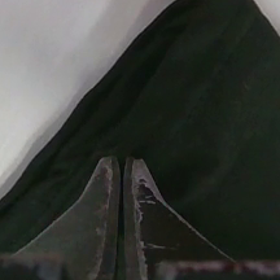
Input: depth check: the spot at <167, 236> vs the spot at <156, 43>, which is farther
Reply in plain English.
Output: In this photo, of the spot at <167, 236> and the spot at <156, 43>, the more distant one is the spot at <156, 43>.
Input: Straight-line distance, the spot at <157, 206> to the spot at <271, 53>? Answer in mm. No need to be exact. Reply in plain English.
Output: The distance from the spot at <157, 206> to the spot at <271, 53> is 96 mm.
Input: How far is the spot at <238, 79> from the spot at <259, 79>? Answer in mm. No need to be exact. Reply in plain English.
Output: The direct distance between the spot at <238, 79> and the spot at <259, 79> works out to 8 mm.
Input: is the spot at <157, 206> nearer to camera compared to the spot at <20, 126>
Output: yes
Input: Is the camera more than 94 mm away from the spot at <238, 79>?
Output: yes
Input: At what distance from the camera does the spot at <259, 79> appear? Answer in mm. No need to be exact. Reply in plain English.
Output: From the lens, the spot at <259, 79> is about 181 mm away.
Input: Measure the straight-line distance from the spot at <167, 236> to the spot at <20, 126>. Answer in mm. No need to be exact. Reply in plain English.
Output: distance from the spot at <167, 236> to the spot at <20, 126> is roughly 110 mm
